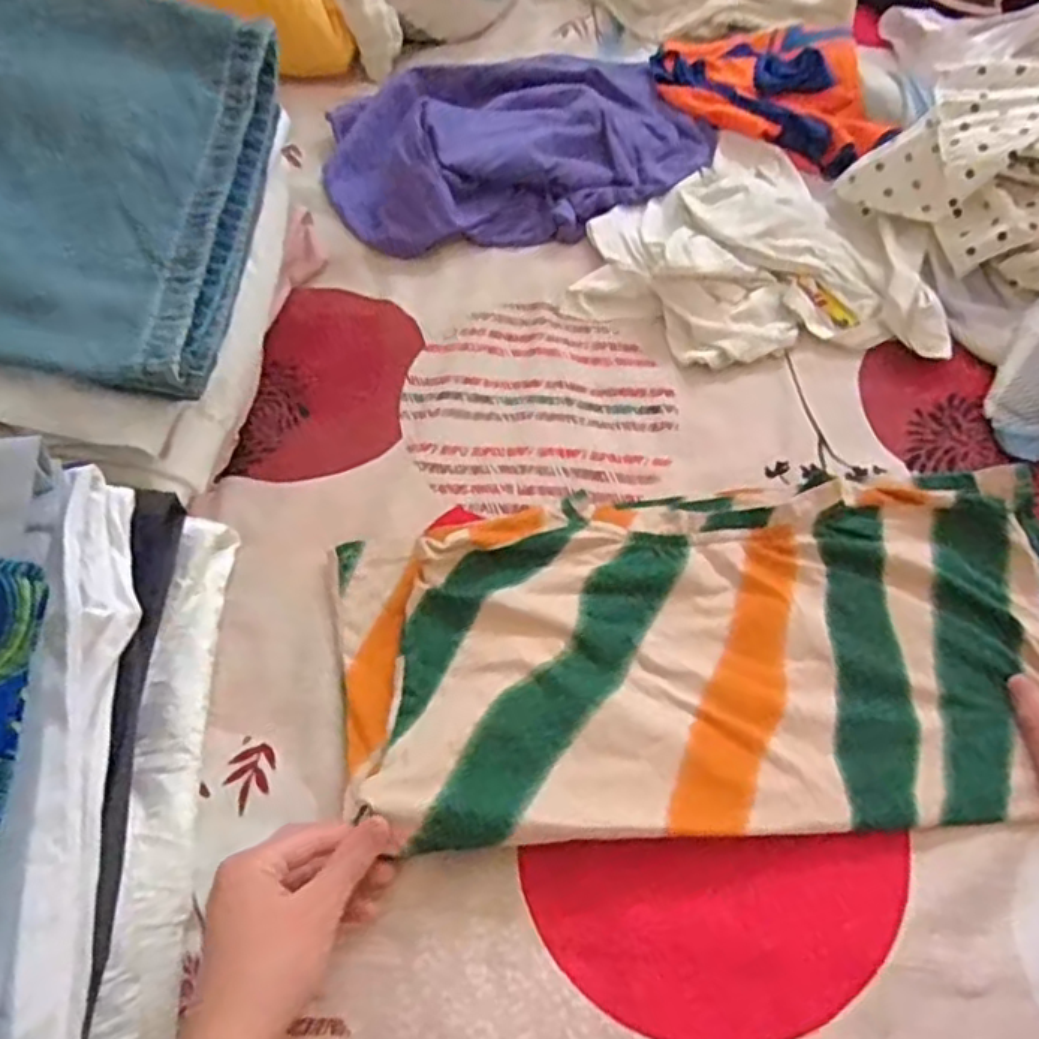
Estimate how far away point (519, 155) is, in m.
0.825
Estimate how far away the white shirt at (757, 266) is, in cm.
77.4
